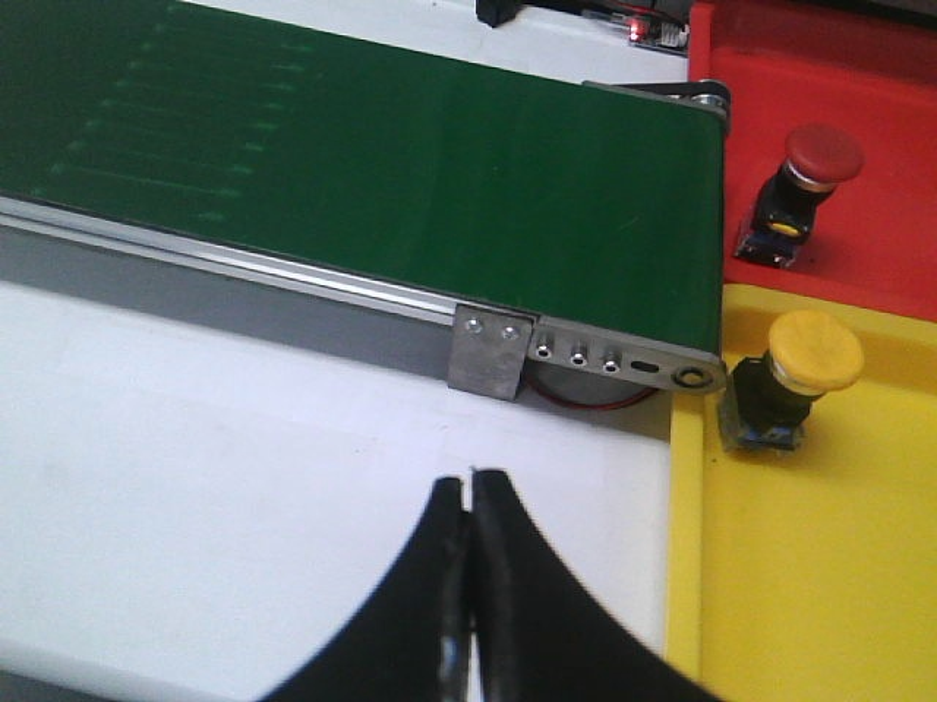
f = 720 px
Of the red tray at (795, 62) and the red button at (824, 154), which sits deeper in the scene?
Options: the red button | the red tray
the red tray
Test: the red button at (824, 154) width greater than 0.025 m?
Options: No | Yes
Yes
